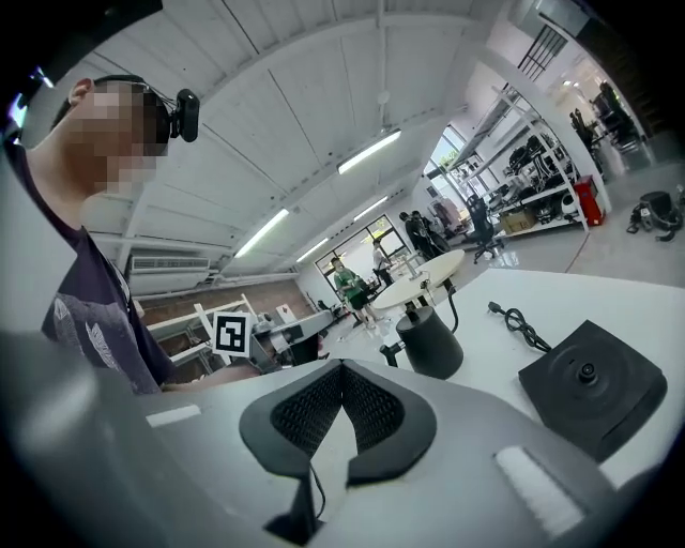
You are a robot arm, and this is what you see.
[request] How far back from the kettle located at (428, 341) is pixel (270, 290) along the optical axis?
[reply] 4.28 metres.
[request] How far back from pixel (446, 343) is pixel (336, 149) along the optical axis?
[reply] 1.77 metres.
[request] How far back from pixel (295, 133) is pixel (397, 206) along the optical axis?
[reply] 3.45 metres.
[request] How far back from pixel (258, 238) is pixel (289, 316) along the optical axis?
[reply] 1.41 metres.
